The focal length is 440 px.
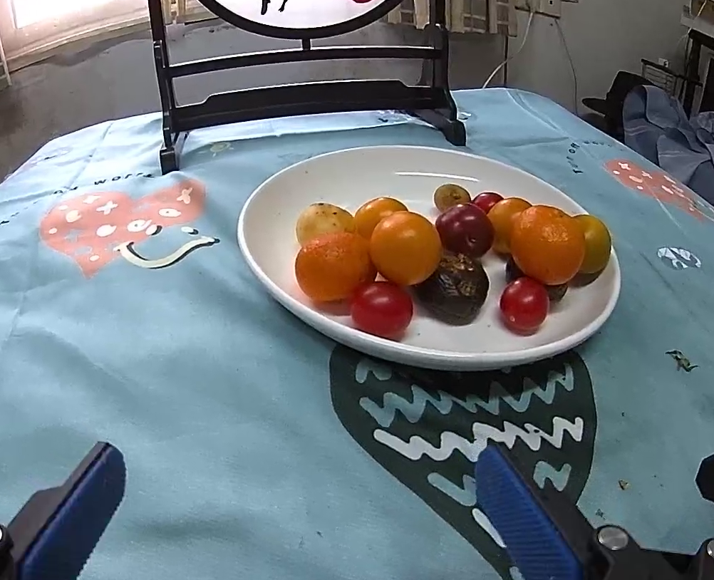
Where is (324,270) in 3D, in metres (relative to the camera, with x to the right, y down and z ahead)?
(-0.017, -0.010, 0.227)

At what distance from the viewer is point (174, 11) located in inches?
33.65

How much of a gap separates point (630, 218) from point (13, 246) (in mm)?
558

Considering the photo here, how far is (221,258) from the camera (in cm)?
28.9

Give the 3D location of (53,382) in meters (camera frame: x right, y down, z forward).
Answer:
(-0.166, 0.050, 0.195)

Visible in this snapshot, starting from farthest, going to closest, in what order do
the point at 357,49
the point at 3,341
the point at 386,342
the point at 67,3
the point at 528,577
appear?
1. the point at 67,3
2. the point at 357,49
3. the point at 3,341
4. the point at 386,342
5. the point at 528,577

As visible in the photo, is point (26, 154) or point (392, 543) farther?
point (26, 154)

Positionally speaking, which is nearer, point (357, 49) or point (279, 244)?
point (279, 244)

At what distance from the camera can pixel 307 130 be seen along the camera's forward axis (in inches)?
20.64

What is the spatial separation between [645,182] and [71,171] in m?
0.695

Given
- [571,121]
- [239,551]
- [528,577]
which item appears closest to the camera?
[528,577]

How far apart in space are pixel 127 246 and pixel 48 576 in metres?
0.290

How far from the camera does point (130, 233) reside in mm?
317

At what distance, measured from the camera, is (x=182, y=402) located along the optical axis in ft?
0.645

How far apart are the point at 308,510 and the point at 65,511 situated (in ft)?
0.365

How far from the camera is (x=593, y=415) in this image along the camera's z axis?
20.2cm

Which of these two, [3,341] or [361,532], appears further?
[3,341]

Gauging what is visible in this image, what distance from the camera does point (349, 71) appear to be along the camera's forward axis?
1066 millimetres

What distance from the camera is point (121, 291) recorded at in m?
0.261

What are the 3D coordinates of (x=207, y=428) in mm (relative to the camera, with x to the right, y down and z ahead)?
(-69, 64, 187)

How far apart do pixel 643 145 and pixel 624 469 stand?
3.709 ft

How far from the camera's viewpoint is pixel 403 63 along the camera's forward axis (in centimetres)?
108.1

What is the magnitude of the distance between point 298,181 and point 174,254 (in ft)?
0.371
